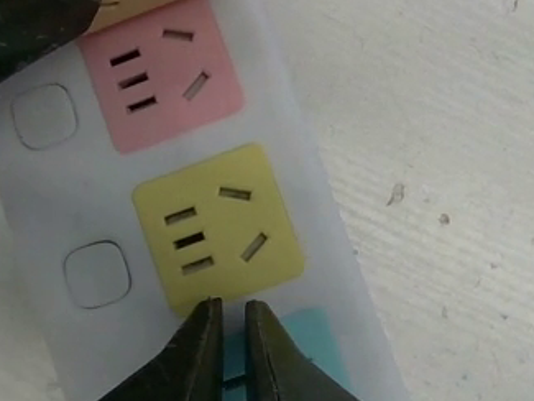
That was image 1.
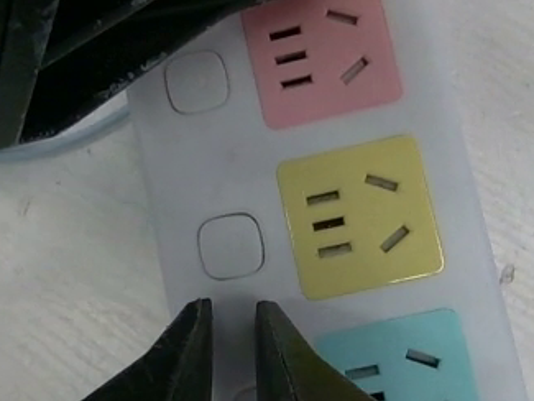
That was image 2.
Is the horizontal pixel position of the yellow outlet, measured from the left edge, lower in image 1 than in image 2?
yes
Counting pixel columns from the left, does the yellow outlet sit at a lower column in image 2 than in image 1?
no
